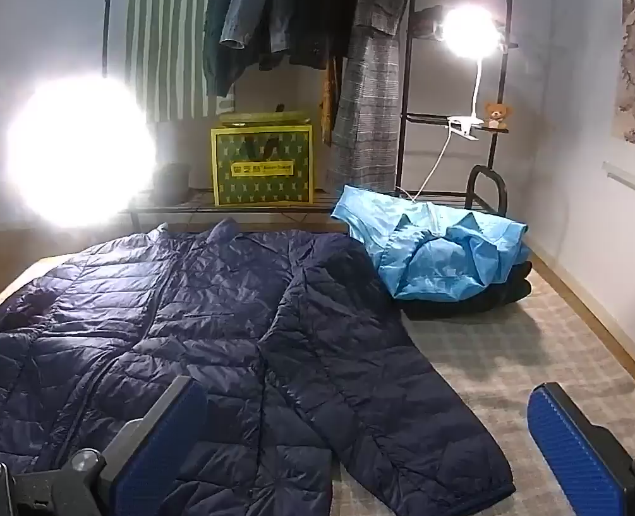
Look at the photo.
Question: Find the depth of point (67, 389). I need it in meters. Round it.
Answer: 0.39 meters

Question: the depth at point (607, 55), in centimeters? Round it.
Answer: 98 centimeters

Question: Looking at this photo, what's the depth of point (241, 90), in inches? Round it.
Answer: 51 inches

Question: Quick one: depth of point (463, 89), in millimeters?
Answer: 1478 millimeters

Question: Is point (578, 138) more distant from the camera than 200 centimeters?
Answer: no

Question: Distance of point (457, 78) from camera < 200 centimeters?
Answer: yes

